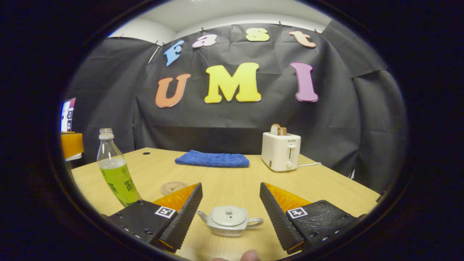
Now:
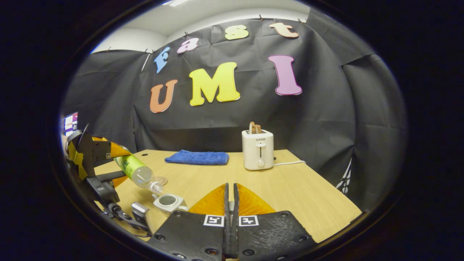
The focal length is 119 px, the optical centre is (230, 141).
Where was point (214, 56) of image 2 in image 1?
[234, 54]
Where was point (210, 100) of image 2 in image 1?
[228, 98]
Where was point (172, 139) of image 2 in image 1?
[179, 137]
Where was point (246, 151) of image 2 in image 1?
[275, 152]
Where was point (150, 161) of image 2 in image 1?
[154, 161]
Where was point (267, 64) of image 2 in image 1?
[288, 70]
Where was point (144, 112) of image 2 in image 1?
[148, 106]
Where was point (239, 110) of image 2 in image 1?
[258, 111]
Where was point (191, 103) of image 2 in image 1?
[206, 100]
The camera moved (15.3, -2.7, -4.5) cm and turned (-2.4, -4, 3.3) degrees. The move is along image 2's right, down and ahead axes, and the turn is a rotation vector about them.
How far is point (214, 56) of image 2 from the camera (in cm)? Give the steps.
Same point in image 1: (234, 54)
Lens distortion: too large to triangulate
Depth ≈ 67.5 cm
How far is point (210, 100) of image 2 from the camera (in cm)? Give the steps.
Same point in image 1: (228, 98)
Lens distortion: too large to triangulate
Depth ≈ 74.1 cm
